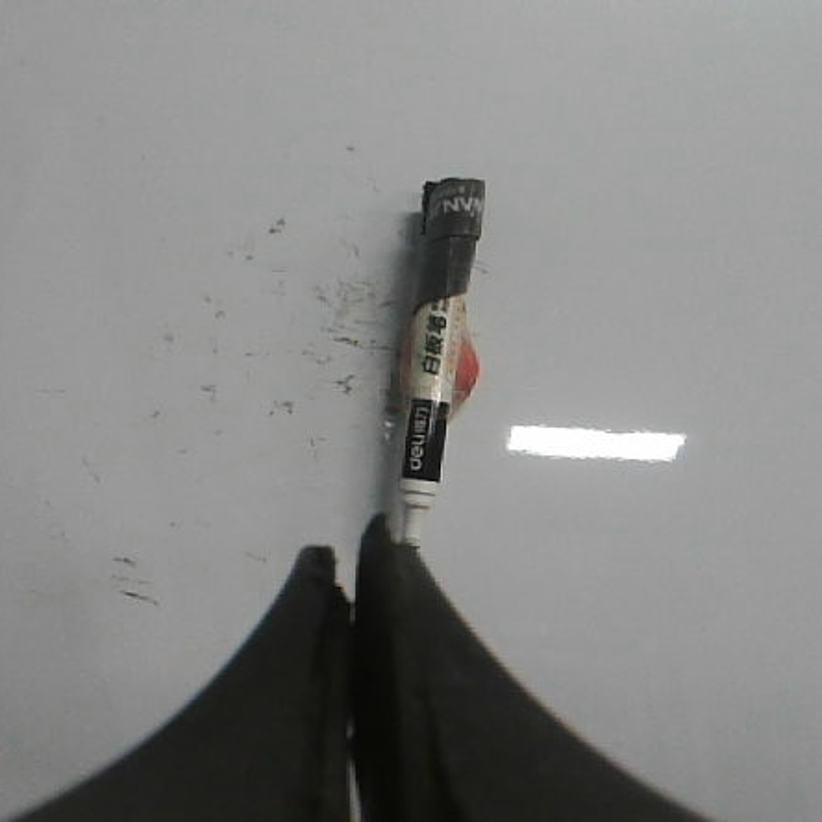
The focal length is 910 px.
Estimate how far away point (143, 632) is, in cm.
32.7
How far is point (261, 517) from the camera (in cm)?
33.3
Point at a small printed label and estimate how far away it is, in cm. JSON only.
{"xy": [428, 415], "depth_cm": 31.2}
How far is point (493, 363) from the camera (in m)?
0.344
